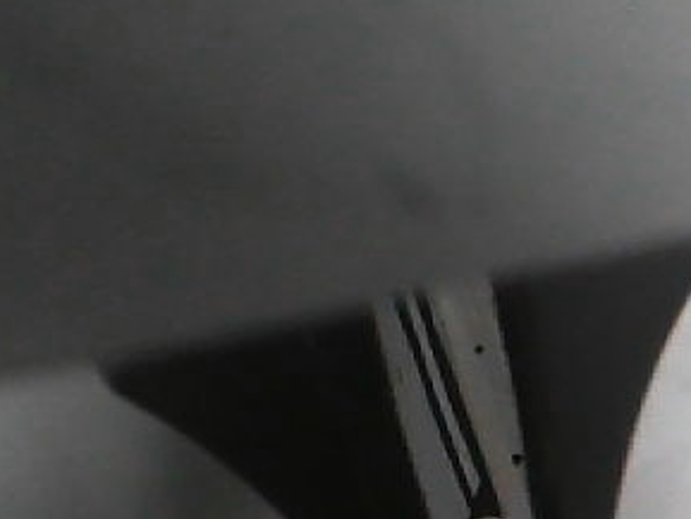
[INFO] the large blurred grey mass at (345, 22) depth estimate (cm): 5.6
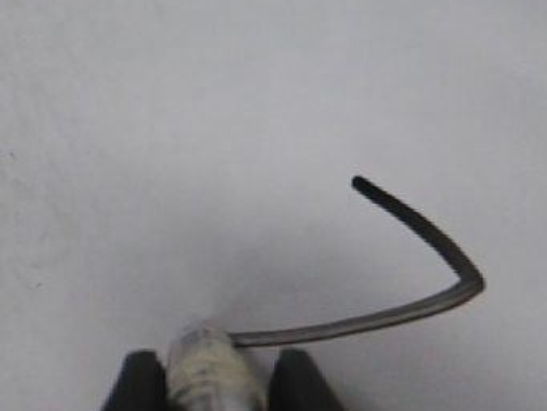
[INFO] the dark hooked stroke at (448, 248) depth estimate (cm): 16.9
